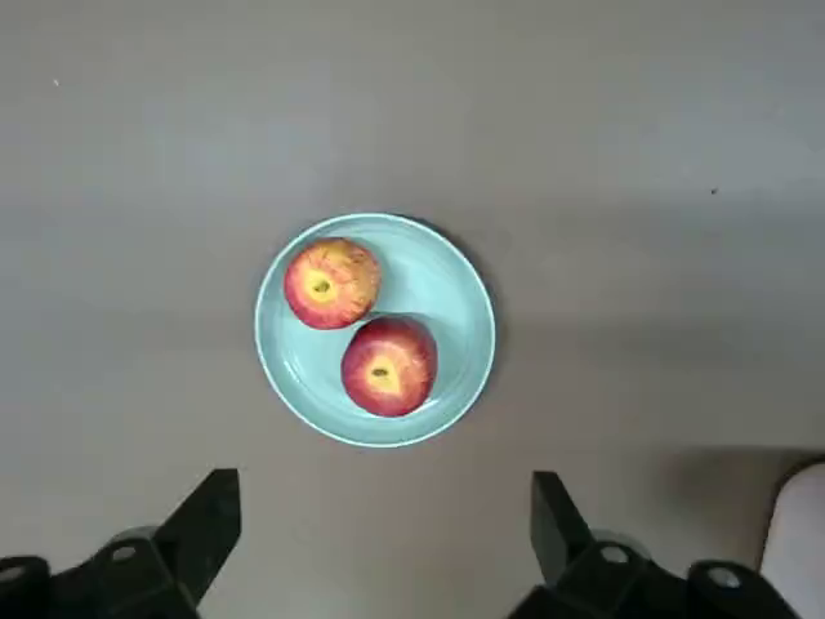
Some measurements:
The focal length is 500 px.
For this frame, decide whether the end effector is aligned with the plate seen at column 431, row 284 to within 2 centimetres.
no
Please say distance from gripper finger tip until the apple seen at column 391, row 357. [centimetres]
about 21 centimetres
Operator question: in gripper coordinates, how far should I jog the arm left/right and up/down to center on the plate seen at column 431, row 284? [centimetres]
right: 2 centimetres / up: 4 centimetres
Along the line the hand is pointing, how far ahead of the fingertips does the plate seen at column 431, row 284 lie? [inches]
about 10 inches
